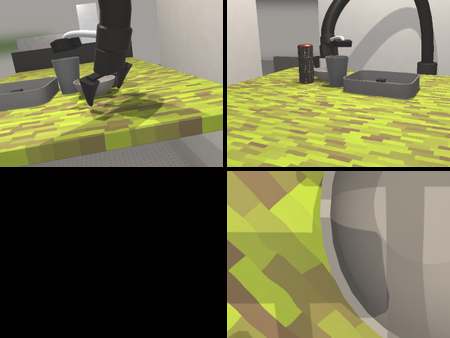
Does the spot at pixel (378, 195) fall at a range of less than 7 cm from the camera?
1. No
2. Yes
1.

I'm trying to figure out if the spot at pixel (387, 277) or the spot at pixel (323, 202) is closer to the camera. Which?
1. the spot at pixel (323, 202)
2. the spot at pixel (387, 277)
1.

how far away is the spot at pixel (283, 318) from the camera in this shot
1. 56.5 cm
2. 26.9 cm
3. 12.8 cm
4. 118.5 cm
3.

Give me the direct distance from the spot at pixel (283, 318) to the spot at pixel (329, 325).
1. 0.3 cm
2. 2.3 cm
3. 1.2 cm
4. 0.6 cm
2.

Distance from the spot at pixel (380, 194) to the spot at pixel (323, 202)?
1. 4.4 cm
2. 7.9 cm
1.

